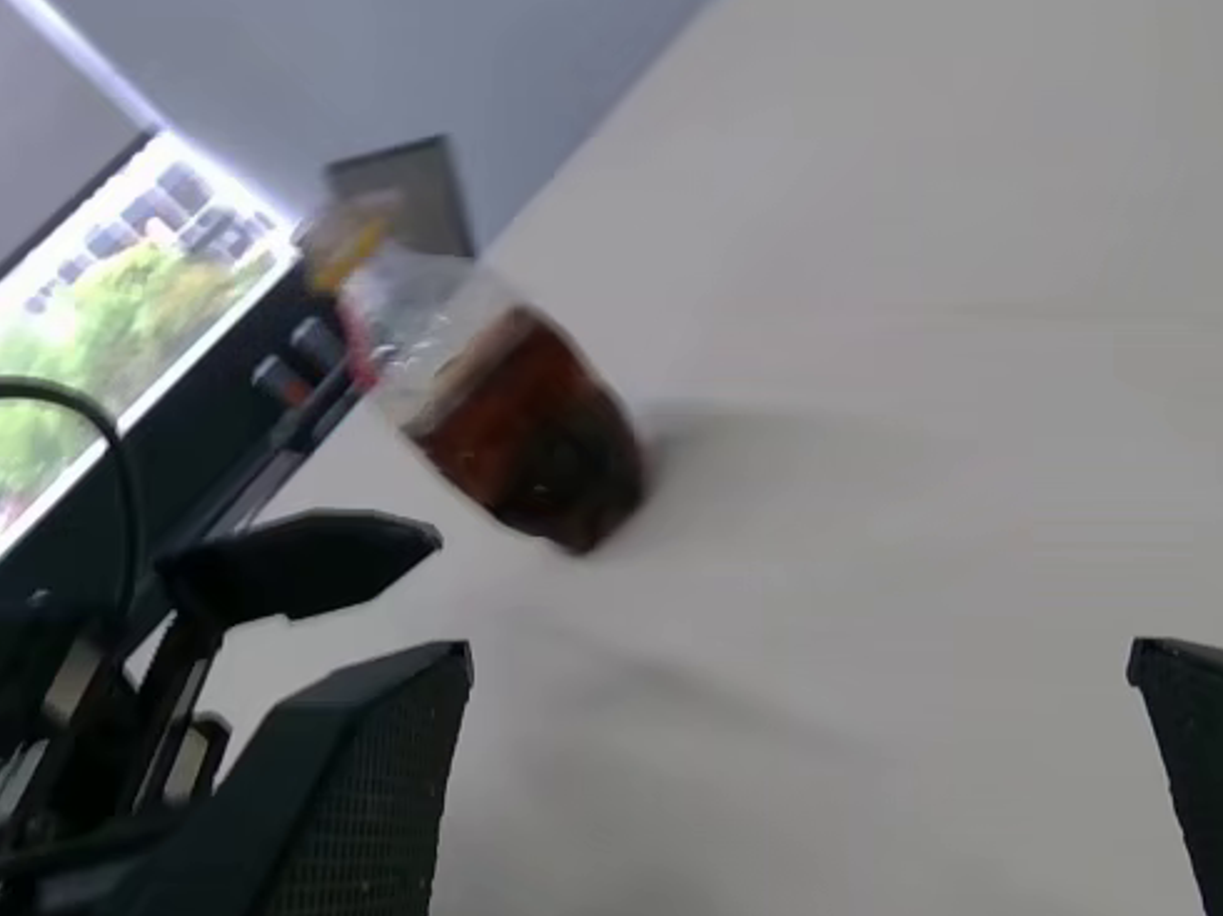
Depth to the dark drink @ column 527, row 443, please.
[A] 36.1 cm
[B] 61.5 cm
[A] 36.1 cm
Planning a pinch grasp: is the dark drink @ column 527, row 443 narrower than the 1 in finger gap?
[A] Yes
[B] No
[B] No
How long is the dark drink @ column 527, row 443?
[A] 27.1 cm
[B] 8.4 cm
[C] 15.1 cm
[C] 15.1 cm
